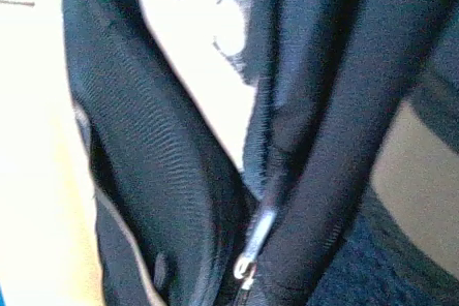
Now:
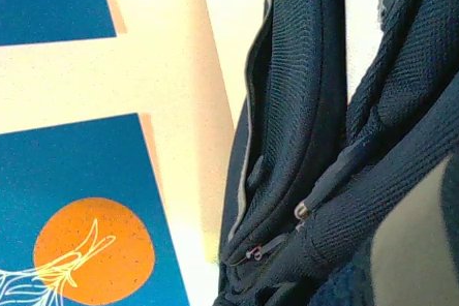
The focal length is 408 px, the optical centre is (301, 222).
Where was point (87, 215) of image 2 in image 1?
out of view
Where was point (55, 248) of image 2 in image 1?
out of view
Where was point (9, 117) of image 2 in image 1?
out of view
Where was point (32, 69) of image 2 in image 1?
out of view
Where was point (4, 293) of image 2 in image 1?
out of view
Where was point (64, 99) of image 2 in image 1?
out of view
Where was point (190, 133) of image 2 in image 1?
[29, 197]
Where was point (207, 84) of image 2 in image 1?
[50, 148]
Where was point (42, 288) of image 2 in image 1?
out of view
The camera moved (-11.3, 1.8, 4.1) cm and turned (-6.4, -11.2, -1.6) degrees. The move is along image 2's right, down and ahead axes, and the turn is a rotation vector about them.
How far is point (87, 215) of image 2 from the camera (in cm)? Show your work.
Same point in image 1: out of view, so can't triangulate
Depth ≈ 57.8 cm
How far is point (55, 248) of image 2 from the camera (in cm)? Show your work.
Same point in image 1: out of view, so can't triangulate
Depth ≈ 56.4 cm
